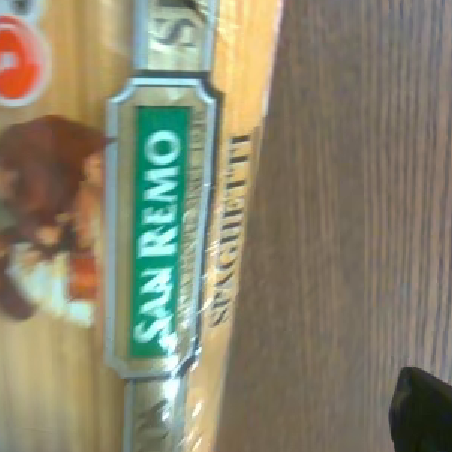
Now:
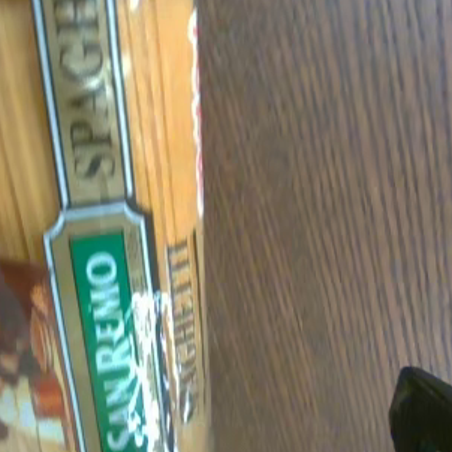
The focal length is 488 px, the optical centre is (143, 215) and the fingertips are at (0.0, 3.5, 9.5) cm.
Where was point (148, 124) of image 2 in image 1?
out of view
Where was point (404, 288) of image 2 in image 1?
[450, 224]
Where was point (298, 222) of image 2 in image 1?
[357, 142]
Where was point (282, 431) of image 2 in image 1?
[296, 358]
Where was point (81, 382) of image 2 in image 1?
[121, 265]
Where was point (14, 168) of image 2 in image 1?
[89, 19]
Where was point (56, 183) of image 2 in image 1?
[131, 43]
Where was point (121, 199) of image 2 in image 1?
[197, 74]
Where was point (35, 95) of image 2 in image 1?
out of view
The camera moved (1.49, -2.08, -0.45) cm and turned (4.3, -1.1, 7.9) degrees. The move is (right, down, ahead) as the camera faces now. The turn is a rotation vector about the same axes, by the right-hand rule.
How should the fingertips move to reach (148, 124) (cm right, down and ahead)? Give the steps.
In image 1: out of view, so can't triangulate
Depth by eye ≈ 11.3 cm
Right of the camera = (x - centre x) × depth / focal length = (148 - 143) × 11.3 / 488 = 0.1 cm
Down from the camera = (y - centre y) × depth / focal length = (124 - 215) × 11.3 / 488 = -2.1 cm
From the fingertips = (right, down, depth) - fingertips = (0.1, -2.1, 11.3) - (0.0, 3.5, 9.5) = (0.1, -5.6, 1.8) cm
Would closing now pinch that exact spot? no
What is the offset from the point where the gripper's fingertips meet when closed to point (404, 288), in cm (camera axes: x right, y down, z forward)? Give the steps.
In image 1: (450, 224)
Lens distortion: small
Without the rotation = (450, 224) rotated by (-4.3, 1.1, -7.9) degrees = (464, 217)
Parallax in y = 217 - 288 = -71 px
Pixels from centre = 217 - 215 = 2 px
Depth = (focal length × move down - pixels from centre × move ahead) / parallax = (488 × (-2.08) - 2 × (-0.45)) / (-71) = (-1015.04 - (-0.9)) / (-71) = -1014.14 / (-71) = 14.3 cm
Right of the camera = (x - centre x) × depth / focal length = (404 - 143) × 14.3 / 488 = 7.6 cm
Down from the camera = (y - centre y) × depth / focal length = (288 - 215) × 14.3 / 488 = 2.1 cm
From the fingertips = (right, down, depth) - fingertips = (7.6, 2.1, 14.3) - (0.0, 3.5, 9.5) = (7.6, -1.4, 4.8) cm
Would closing now pinch that exact spot? no
